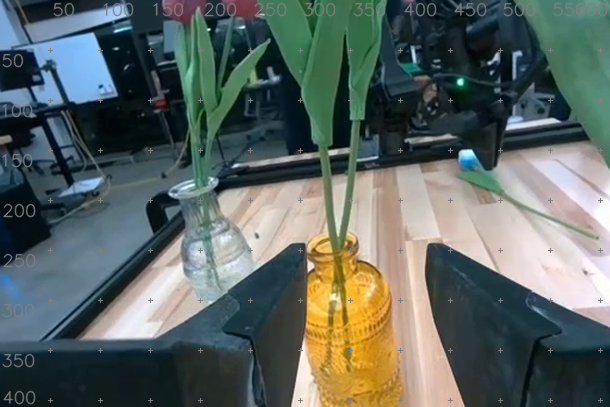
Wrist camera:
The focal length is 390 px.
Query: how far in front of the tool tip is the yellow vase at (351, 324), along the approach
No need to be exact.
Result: approx. 9 cm
